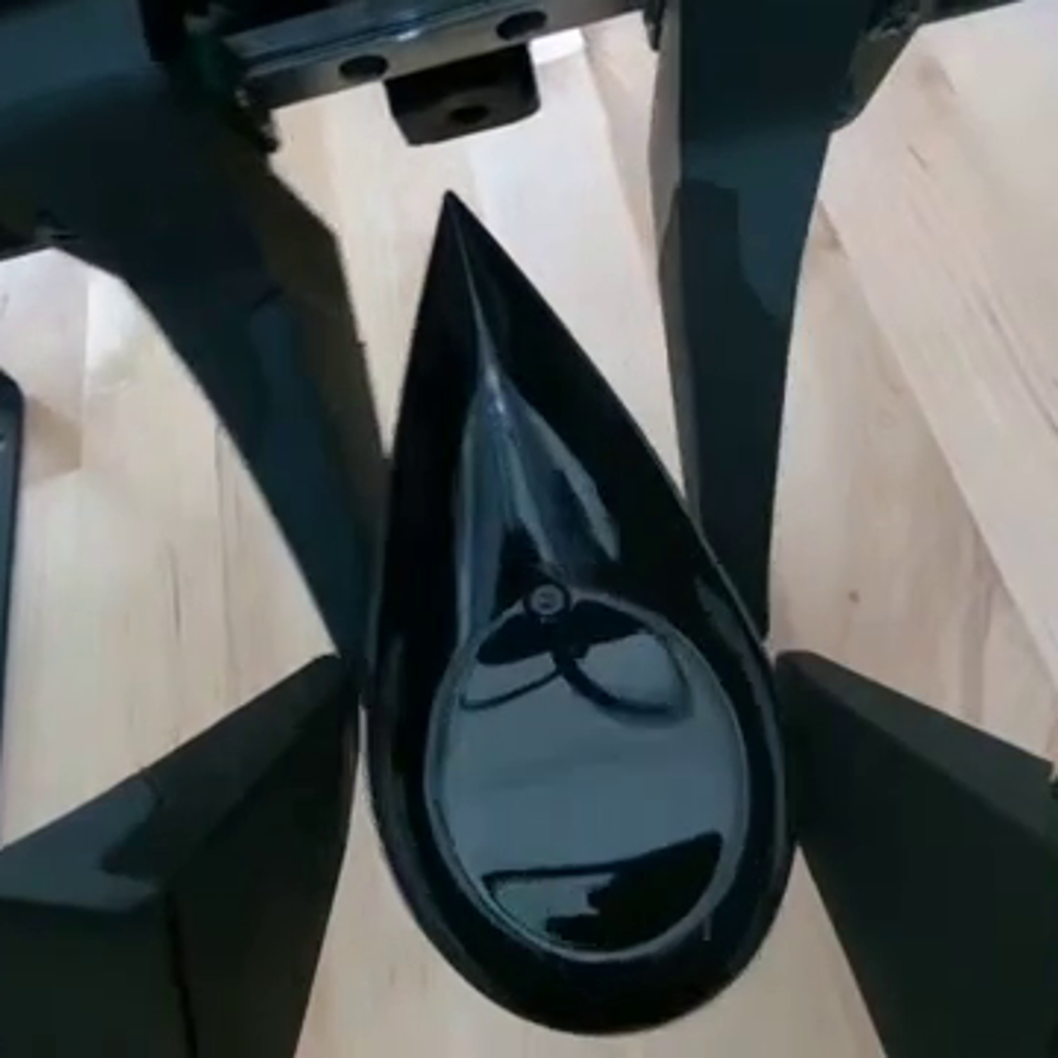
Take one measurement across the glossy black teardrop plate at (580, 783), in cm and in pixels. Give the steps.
Actual size ≈ 3.9 cm
Opposite edges: (378, 623), (736, 602)
Size in pixels = √((736 - 378)² + (623 - 602)²) = 359 px
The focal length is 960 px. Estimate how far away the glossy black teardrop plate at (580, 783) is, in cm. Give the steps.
Distance = focal length · actual size / size in pixels = 960 · 3.9 / 359 = 10.4 cm
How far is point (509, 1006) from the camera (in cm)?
10.0
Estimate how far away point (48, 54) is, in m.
0.10
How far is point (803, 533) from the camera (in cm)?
22.5
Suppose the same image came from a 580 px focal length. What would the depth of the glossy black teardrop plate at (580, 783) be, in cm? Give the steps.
Distance = focal length · actual size / size in pixels = 580 · 3.9 / 359 = 6.3 cm
